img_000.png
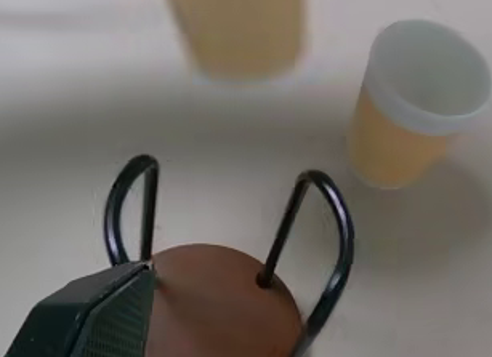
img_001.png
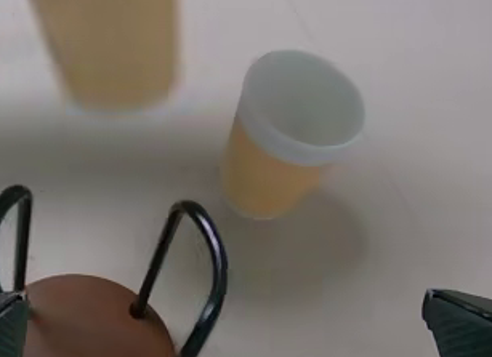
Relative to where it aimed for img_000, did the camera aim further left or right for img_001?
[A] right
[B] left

A

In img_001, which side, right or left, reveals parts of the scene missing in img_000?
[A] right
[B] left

A

